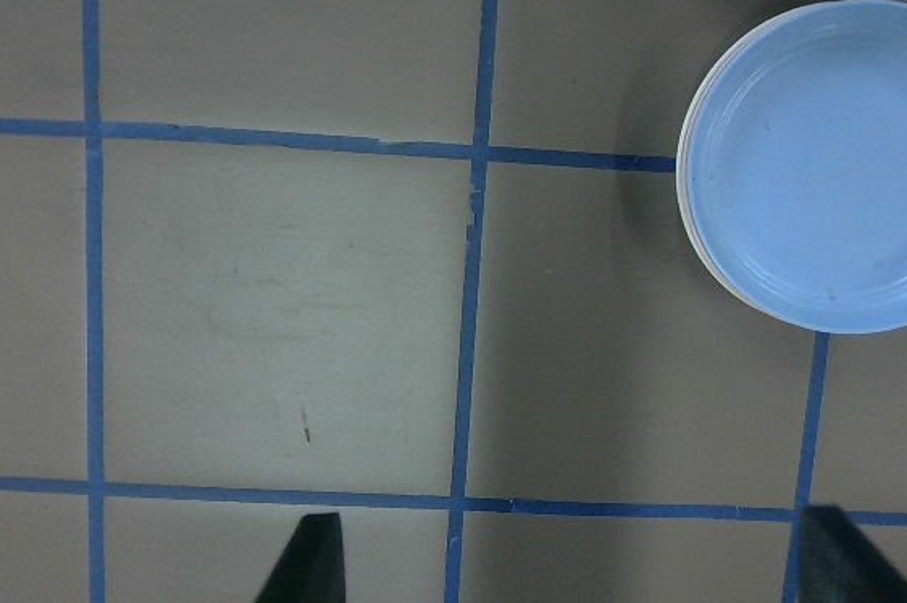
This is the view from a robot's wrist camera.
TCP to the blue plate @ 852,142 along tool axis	34 centimetres
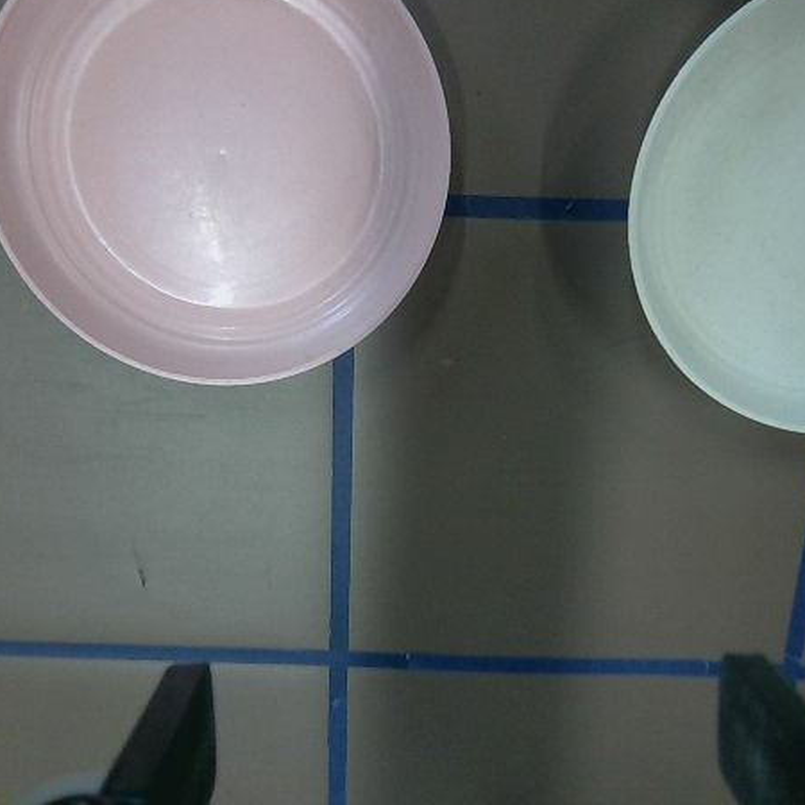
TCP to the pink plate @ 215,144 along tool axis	22 centimetres
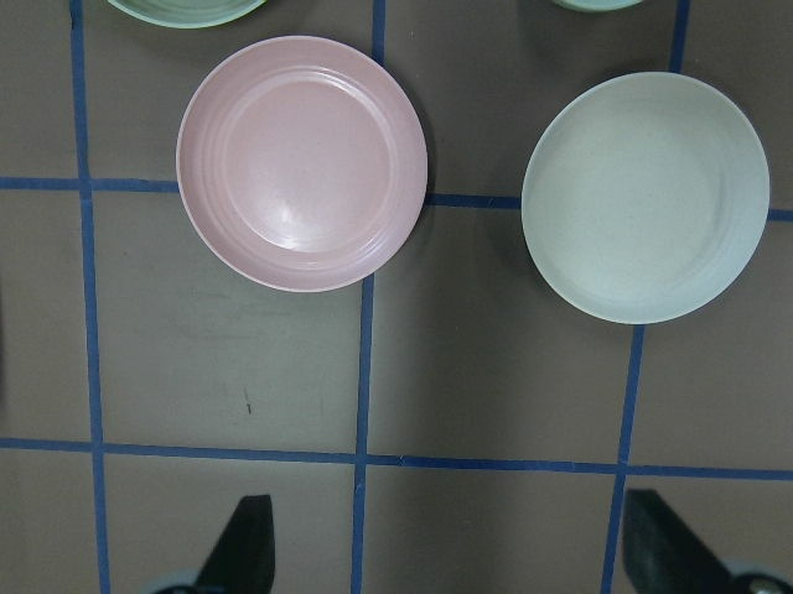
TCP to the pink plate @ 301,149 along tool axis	33 centimetres
